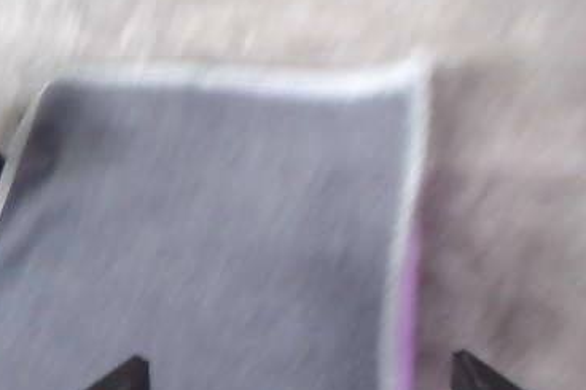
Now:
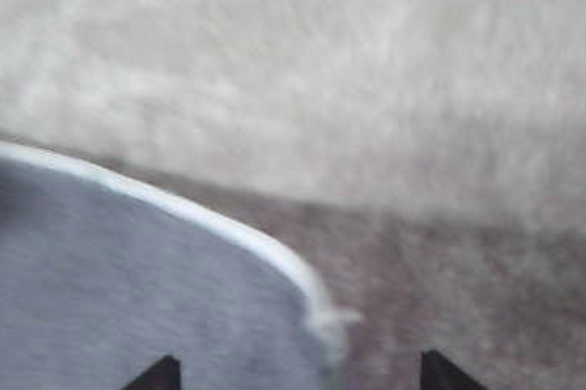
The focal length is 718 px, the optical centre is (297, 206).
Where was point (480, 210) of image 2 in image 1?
[501, 56]
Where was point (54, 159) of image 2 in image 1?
[152, 75]
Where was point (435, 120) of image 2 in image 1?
[468, 2]
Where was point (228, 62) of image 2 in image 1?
out of view
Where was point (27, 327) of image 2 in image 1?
[126, 203]
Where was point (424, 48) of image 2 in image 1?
out of view
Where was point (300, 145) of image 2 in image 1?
[363, 34]
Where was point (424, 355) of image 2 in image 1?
on the gripper
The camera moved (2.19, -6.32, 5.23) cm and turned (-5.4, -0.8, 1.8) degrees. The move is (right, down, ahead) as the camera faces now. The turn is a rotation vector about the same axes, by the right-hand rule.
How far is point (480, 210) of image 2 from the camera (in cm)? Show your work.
Match in image 1: (501, 56)
Lens distortion: small
With the camera's turn undone = (501, 56) rotated by (5.4, 0.8, -1.8) degrees = (511, -24)
Shift in y = -24 - 210 = -234 px
Pixels from centre = -24 - 206 = -230 px
Depth = (focal length × move down - pixels from centre × move ahead) / shift = (718 × (-6.32) - (-230) × 5.23) / (-234) = (-4537.76 - (-1202.9)) / (-234) = -3334.86 / (-234) = 14.3 cm
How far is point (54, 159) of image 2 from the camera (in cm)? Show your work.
Match in image 1: (152, 75)
Lens distortion: small
With the camera's turn undone = (152, 75) rotated by (5.4, 0.8, -1.8) degrees = (154, 9)
Shift in y = 9 - 159 = -150 px
Pixels from centre = 9 - 206 = -197 px
Depth = (focal length × move down - pixels from centre × move ahead) / shift = (718 × (-6.32) - (-197) × 5.23) / (-150) = (-4537.76 - (-1030.31)) / (-150) = -3507.45 / (-150) = 23.4 cm
